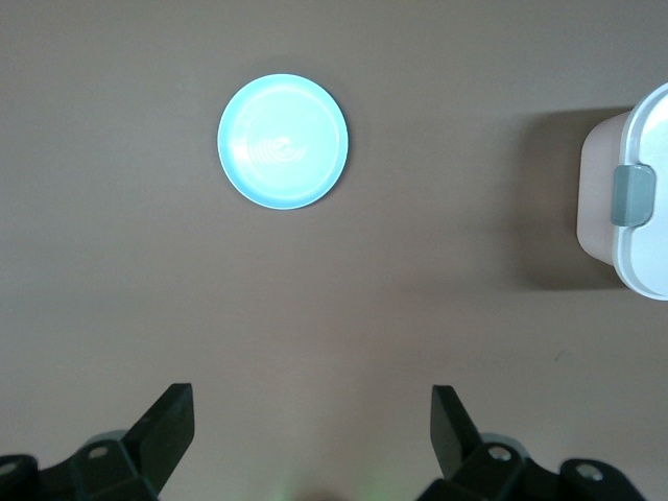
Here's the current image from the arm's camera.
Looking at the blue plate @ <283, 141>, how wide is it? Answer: Roughly 18.7 cm
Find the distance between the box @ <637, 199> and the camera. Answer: Roughly 42.4 cm
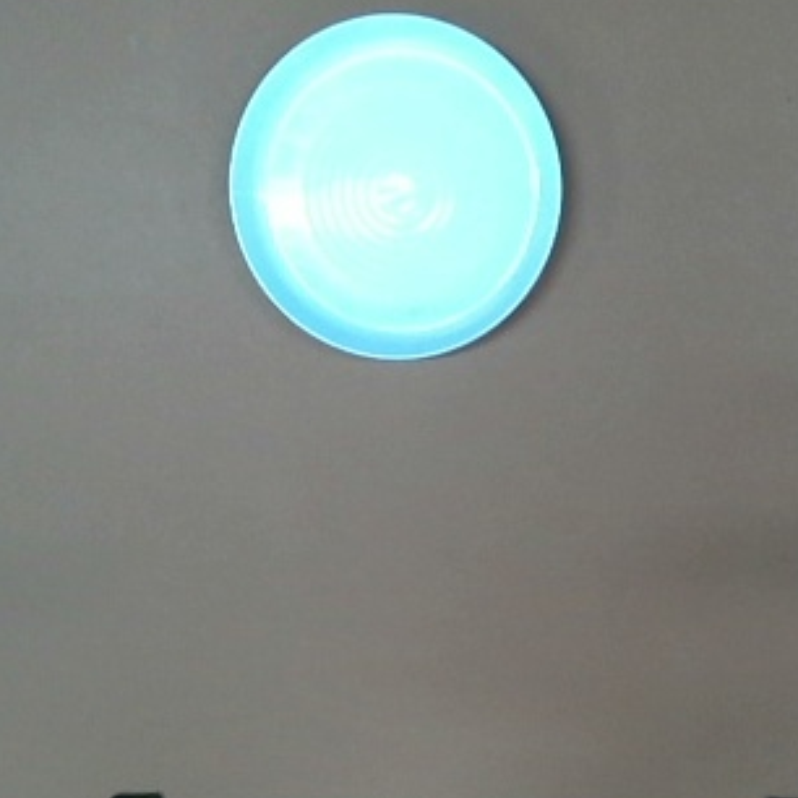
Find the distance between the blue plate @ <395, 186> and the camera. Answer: Roughly 56.7 cm
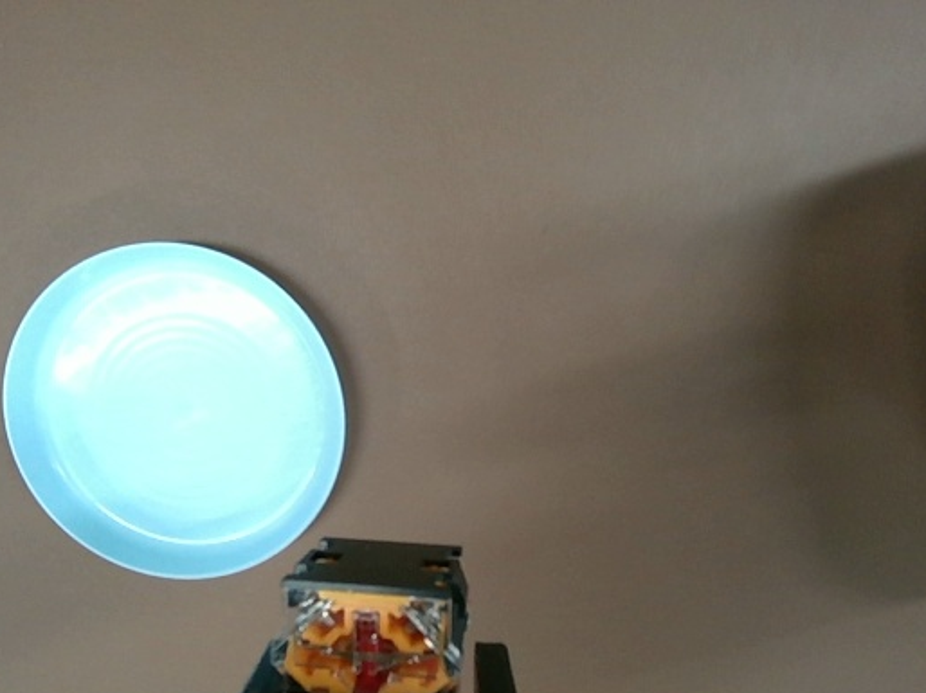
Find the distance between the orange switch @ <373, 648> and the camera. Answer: Roughly 12.5 cm
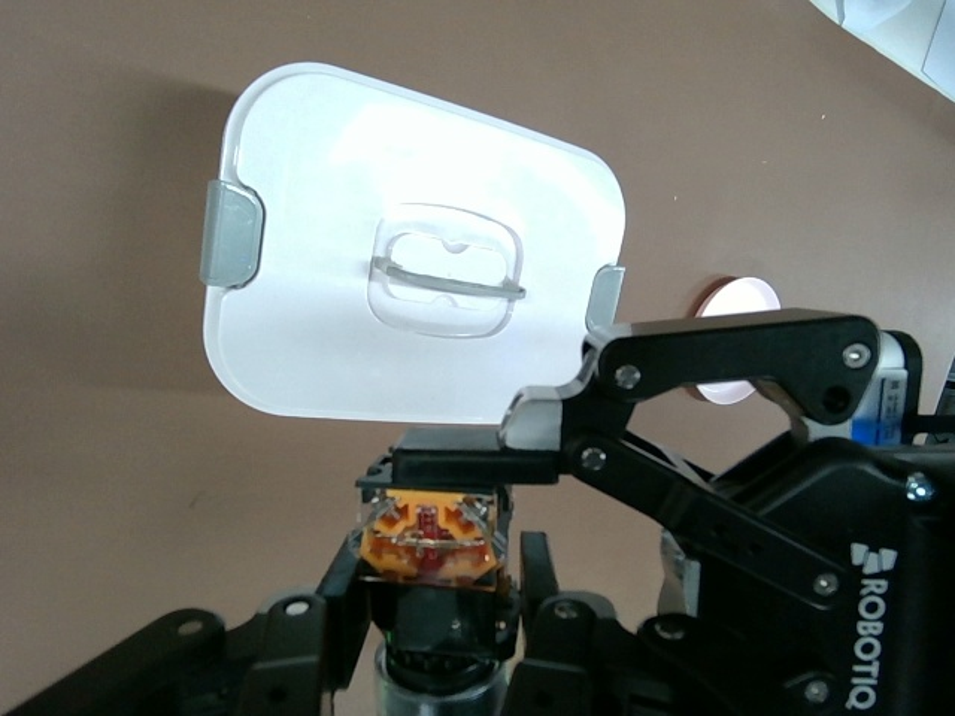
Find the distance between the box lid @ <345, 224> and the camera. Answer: Roughly 39.3 cm
